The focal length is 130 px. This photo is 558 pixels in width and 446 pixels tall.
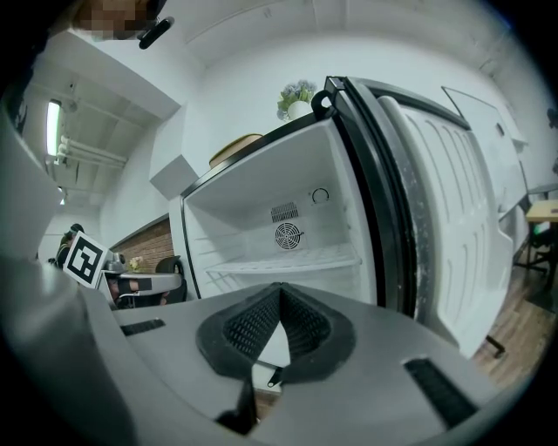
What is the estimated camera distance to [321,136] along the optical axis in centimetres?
16.2

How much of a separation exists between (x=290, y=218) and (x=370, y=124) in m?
0.314

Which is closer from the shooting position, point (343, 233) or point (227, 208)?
point (343, 233)

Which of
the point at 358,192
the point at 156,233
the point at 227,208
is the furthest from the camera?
the point at 156,233

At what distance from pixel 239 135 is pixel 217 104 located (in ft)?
1.578

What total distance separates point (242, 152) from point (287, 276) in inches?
13.29

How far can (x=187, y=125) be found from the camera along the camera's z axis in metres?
0.630

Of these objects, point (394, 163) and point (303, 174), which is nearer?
point (394, 163)

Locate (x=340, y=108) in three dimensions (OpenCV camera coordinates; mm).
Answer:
(65, -119, 107)

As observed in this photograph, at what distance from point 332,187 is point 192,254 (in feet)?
1.311

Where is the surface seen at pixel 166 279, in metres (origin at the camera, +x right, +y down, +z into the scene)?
(-0.165, 0.085, 0.147)

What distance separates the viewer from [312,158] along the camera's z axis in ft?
0.700

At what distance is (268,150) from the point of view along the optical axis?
18.7 cm

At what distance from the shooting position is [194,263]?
0.288 metres

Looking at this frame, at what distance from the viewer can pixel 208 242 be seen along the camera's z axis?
1.104 feet

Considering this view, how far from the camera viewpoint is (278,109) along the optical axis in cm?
38.6

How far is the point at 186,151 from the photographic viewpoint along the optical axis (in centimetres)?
61.1
